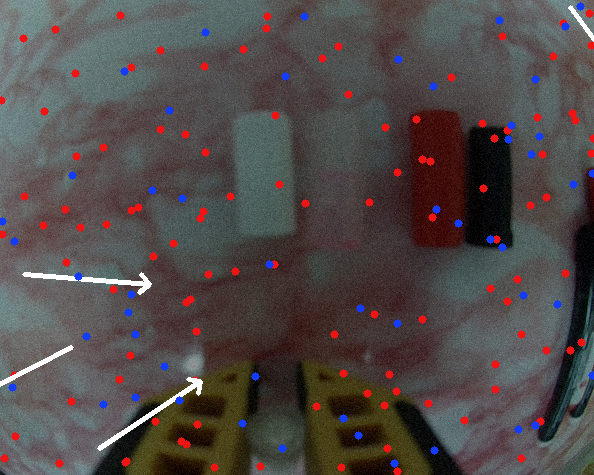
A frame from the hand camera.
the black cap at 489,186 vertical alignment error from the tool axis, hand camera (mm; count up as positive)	60
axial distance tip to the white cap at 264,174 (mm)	15
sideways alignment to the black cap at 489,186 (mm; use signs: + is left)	-60
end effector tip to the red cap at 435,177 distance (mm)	75
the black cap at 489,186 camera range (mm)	75
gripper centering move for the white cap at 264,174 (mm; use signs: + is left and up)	6, 61
